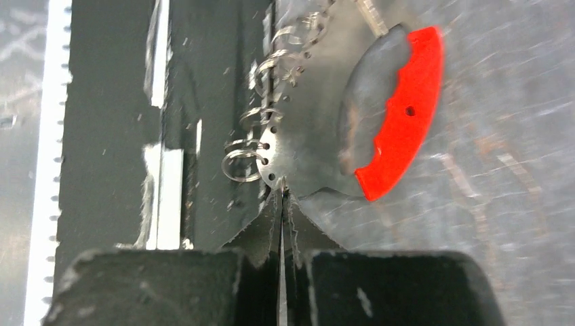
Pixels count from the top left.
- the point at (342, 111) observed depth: 0.179 m.
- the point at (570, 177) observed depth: 0.190 m.
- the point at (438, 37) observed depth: 0.180 m.
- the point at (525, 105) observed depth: 0.190 m.
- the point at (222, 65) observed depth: 0.174 m.
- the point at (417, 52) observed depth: 0.183 m.
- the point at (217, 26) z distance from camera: 0.175 m.
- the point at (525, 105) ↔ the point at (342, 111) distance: 0.123 m.
